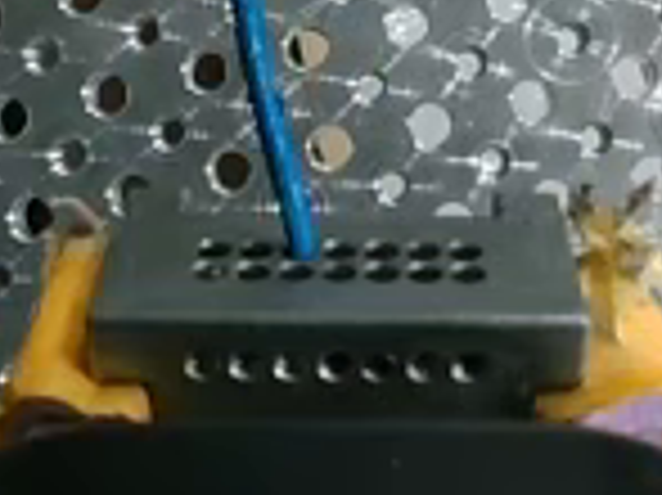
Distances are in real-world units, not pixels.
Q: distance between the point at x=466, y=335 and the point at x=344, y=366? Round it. approximately 1 cm
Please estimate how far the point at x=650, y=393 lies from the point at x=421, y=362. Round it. approximately 2 cm
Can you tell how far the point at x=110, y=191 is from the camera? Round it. approximately 26 cm
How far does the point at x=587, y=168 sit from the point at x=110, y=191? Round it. approximately 9 cm
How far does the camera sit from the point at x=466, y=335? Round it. approximately 11 cm
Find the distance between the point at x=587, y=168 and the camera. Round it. approximately 26 cm
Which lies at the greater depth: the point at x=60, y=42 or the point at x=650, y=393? the point at x=60, y=42
